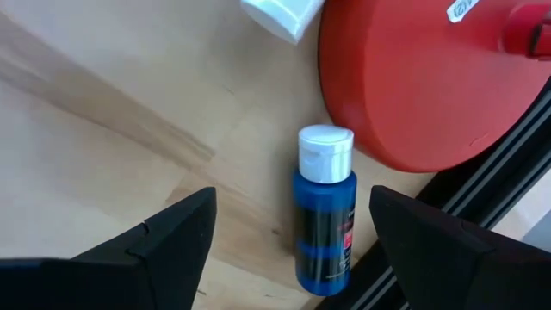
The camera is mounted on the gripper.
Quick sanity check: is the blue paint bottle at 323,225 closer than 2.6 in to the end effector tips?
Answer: Yes.
